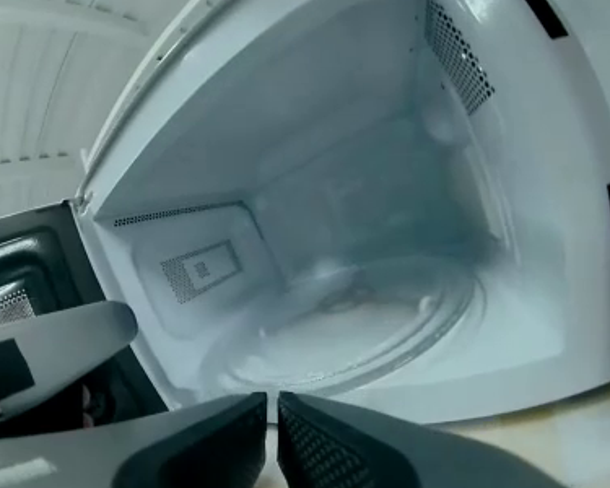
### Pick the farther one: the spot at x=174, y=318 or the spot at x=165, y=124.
the spot at x=174, y=318

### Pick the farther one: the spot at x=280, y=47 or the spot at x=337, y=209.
the spot at x=337, y=209

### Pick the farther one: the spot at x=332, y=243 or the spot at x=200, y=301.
the spot at x=332, y=243

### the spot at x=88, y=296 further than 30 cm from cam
no

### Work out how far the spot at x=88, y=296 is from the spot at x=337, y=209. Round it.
31 cm

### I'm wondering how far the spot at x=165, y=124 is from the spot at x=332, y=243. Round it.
28 cm

